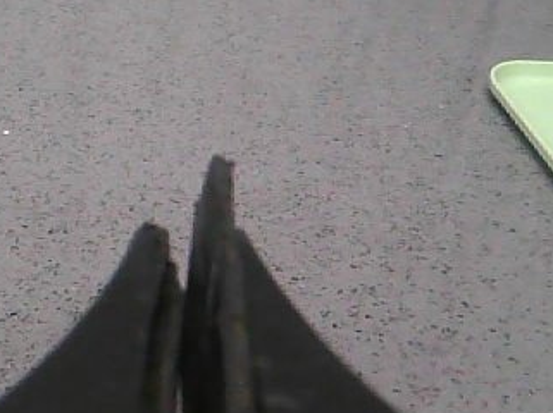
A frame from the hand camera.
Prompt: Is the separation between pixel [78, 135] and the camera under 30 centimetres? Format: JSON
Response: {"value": false}

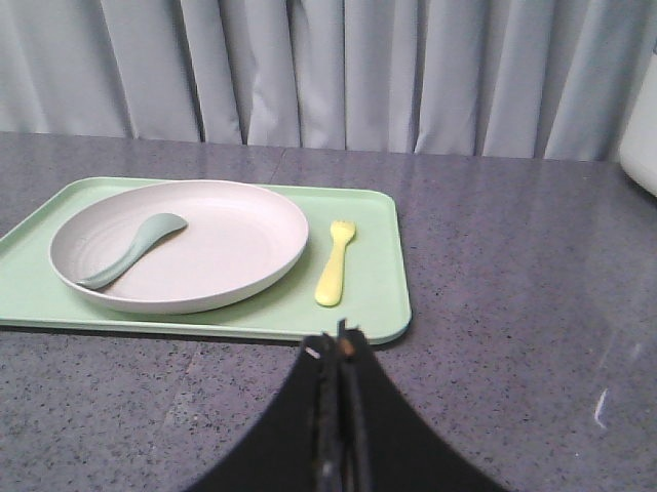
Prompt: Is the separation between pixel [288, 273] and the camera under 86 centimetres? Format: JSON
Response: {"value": true}

